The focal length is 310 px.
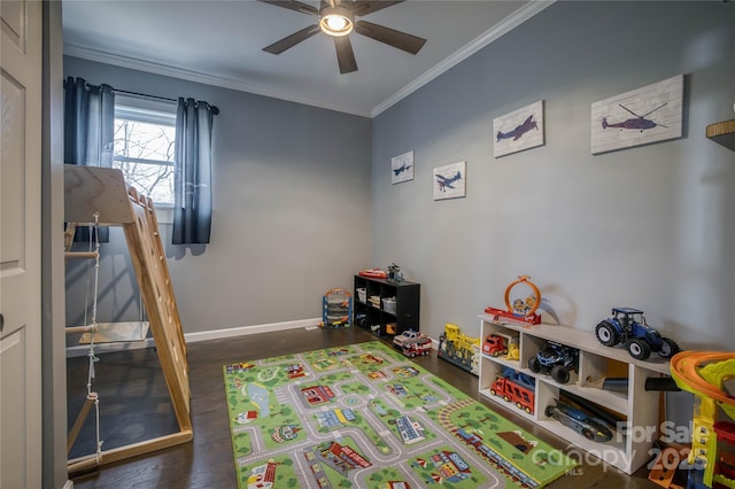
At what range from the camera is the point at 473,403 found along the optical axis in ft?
6.72

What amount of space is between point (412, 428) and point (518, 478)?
56 cm

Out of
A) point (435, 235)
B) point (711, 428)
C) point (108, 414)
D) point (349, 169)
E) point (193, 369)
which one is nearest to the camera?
point (711, 428)

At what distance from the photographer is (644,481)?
1.40 m

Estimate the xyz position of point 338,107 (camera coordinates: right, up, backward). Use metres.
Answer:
(-0.37, 1.75, -3.92)

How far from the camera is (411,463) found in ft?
4.94

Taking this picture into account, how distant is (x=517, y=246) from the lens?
7.59 feet

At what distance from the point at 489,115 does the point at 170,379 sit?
2864 mm

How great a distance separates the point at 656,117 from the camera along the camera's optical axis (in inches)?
63.1

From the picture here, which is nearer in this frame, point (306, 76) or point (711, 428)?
point (711, 428)

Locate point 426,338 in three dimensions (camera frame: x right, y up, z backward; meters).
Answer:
(0.58, -0.92, -3.03)

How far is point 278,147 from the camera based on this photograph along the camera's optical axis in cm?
360

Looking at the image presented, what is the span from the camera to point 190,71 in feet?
10.3

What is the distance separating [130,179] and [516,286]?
362cm

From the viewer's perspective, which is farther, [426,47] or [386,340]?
[386,340]

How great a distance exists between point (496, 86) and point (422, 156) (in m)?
1.00

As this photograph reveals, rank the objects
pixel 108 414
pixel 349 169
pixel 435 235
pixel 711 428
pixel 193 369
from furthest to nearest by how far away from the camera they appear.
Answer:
pixel 349 169 > pixel 435 235 > pixel 193 369 > pixel 108 414 > pixel 711 428

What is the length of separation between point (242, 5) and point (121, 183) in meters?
1.60

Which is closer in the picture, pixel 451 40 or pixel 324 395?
pixel 324 395

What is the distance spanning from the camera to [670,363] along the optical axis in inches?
53.2

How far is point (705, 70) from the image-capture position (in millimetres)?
1463

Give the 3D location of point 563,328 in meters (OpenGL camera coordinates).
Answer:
(1.24, -0.53, -1.94)

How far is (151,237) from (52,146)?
105 centimetres
